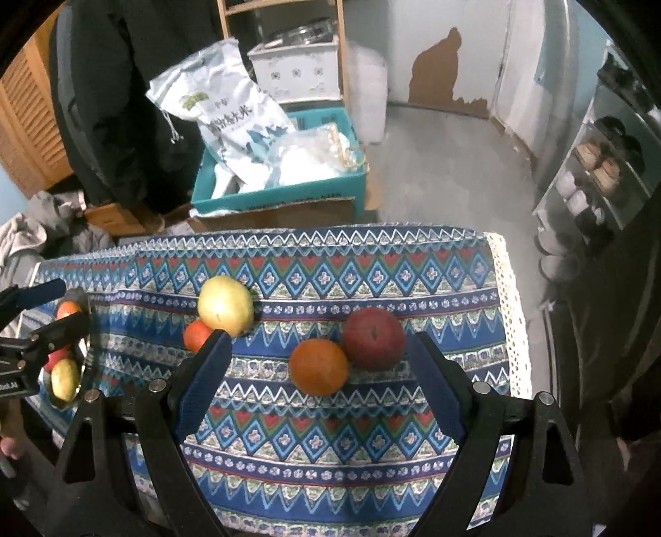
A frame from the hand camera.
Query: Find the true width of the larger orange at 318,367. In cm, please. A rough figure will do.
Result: I'd say 6 cm.
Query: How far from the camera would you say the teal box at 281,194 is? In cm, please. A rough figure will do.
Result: The depth is 46 cm.
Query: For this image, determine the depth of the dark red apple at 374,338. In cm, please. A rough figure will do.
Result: Roughly 24 cm from the viewpoint.
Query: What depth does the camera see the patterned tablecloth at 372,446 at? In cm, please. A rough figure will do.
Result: I'd estimate 23 cm.
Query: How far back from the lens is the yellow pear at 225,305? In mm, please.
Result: It's about 267 mm away.
